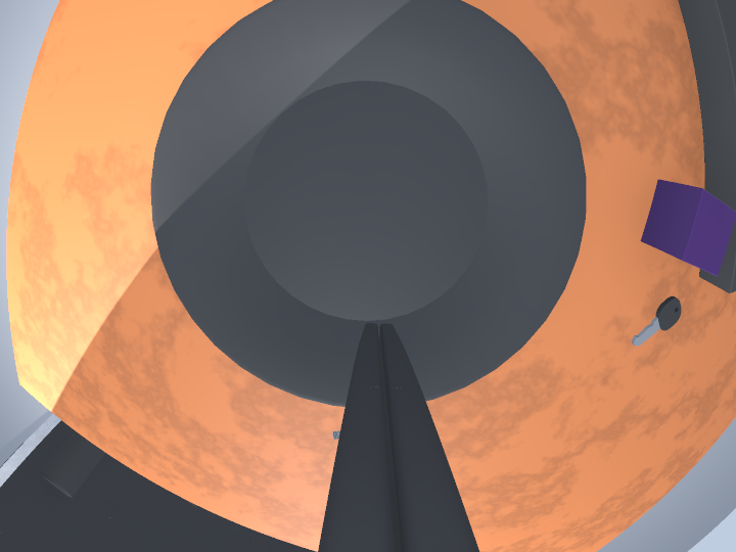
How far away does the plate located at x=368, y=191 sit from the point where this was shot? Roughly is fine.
148 mm
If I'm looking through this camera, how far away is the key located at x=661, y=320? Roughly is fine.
162 mm
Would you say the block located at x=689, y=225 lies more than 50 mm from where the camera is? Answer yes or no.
Yes
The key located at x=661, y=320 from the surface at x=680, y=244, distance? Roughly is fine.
67 mm
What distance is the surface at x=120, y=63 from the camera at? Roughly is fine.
131 mm
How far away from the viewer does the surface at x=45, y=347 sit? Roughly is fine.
197 mm
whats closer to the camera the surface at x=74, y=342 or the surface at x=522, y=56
The surface at x=522, y=56
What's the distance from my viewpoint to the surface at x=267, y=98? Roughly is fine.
132 mm
